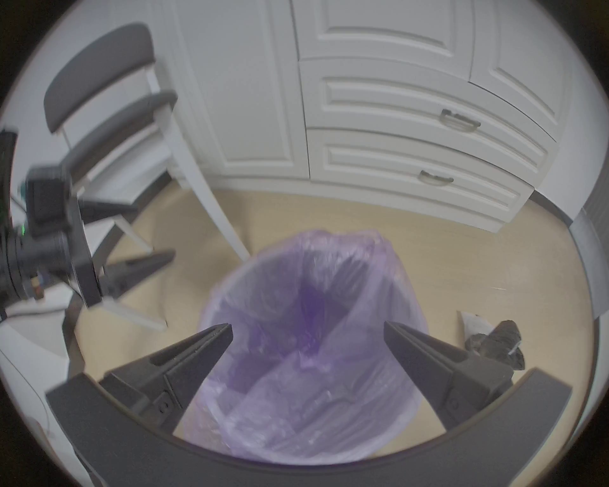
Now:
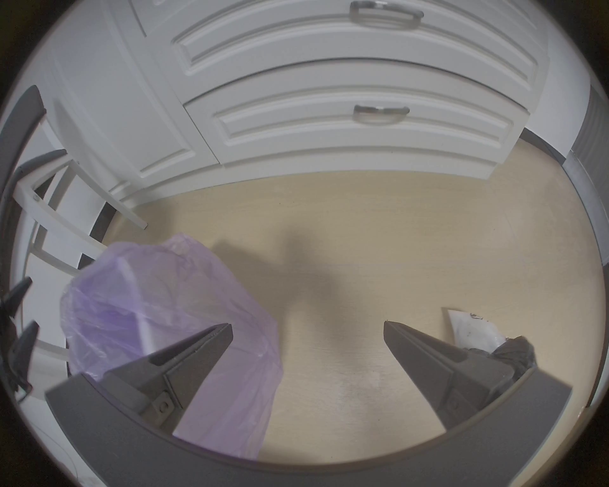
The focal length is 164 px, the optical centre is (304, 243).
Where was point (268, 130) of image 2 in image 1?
[360, 168]
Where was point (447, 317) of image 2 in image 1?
[459, 315]
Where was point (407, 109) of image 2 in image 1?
[452, 179]
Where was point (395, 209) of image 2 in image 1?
[430, 243]
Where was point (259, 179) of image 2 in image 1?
[333, 199]
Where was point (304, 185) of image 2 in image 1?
[369, 213]
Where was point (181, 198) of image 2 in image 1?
[256, 194]
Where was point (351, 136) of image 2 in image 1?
[412, 188]
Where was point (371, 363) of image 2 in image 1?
hidden
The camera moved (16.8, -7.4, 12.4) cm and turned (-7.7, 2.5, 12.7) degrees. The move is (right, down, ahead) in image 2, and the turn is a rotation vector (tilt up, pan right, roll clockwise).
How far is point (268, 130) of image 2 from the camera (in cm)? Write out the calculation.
Match in image 1: (360, 168)
Lens distortion: too large to triangulate
Depth by eye: about 31.2 cm
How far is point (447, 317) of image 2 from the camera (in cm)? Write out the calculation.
Match in image 1: (459, 315)
Lens distortion: too large to triangulate
Depth by eye: about 22.4 cm
